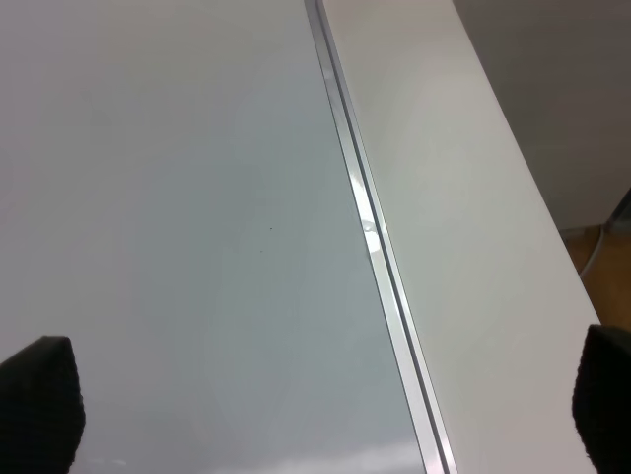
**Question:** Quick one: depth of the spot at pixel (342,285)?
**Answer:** about 38.5 cm

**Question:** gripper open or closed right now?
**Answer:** The gripper is open, with its two black fingers wide apart.

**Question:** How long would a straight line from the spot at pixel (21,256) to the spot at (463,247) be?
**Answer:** about 29.6 cm

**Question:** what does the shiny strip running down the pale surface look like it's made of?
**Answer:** It looks like shiny metal, or plastic with a metallic finish.

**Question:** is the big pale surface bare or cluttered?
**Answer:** bare, just a few tiny specks

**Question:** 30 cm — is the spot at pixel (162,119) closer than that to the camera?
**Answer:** no

